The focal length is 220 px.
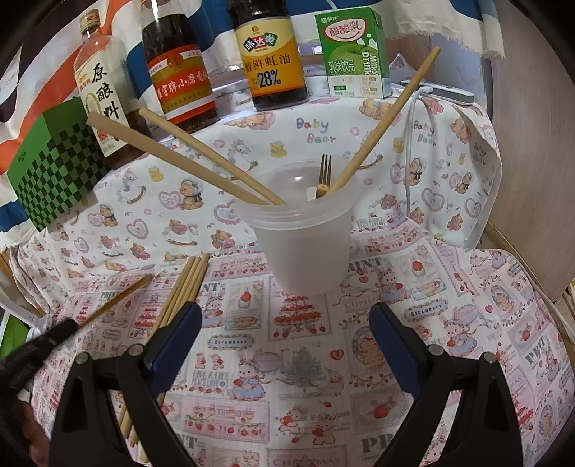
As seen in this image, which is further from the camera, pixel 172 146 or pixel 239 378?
pixel 172 146

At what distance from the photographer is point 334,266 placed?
0.584 ft

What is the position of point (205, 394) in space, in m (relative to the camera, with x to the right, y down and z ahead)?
(-0.066, 0.123, 0.139)

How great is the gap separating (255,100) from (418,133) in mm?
180

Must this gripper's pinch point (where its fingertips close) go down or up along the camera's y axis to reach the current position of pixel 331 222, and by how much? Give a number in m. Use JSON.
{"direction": "up", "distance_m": 0.049}

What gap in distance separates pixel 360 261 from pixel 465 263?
0.12 meters

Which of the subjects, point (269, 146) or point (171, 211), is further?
point (171, 211)

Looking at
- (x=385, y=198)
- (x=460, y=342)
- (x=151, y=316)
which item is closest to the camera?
(x=460, y=342)

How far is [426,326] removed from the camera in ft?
0.48

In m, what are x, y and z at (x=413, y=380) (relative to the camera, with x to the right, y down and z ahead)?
(0.046, 0.050, 0.058)

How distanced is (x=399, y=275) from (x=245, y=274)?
15.9cm

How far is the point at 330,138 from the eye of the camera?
190mm

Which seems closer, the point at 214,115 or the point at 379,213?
the point at 214,115

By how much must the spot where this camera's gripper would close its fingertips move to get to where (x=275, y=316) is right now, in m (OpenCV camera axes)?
(-0.010, 0.029, 0.059)

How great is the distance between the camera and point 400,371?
2.67 inches

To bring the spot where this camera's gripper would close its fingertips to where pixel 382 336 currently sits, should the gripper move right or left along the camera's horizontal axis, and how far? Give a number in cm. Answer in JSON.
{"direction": "right", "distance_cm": 4.3}

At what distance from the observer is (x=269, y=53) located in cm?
14.4

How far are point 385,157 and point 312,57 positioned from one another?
20.1 centimetres

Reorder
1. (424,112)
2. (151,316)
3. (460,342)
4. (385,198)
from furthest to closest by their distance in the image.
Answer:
(385,198) > (151,316) > (424,112) > (460,342)

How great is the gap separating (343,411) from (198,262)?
22.7cm

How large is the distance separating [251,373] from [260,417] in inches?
1.51

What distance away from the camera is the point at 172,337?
0.07m

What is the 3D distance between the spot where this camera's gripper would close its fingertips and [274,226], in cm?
4.8

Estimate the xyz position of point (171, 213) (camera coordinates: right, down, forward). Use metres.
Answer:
(-0.134, -0.034, 0.232)

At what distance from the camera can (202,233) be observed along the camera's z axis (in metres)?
0.26

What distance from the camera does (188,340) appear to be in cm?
8.6

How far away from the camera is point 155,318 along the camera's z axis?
8.16 inches
